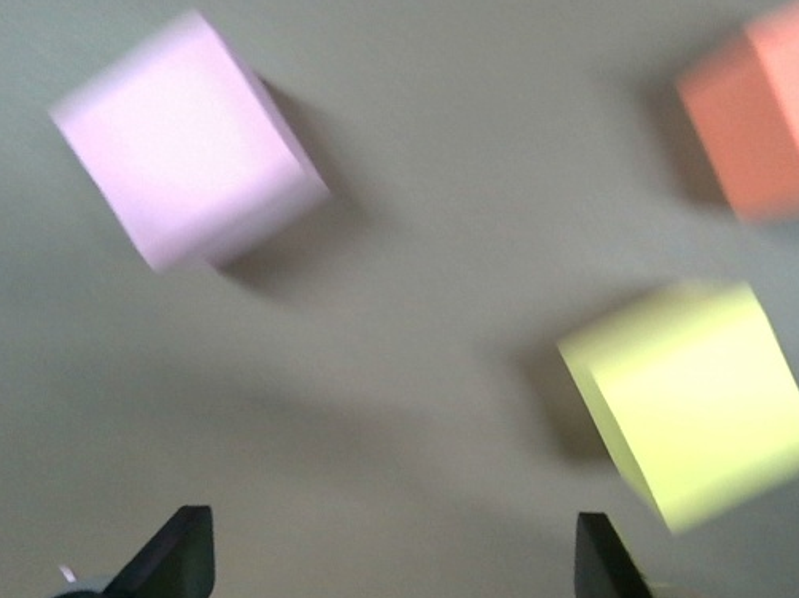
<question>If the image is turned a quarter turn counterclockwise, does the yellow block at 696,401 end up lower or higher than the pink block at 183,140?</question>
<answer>higher</answer>
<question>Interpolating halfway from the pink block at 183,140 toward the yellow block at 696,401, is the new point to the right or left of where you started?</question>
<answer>right</answer>
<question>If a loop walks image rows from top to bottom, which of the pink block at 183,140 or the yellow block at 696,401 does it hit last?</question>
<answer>the yellow block</answer>
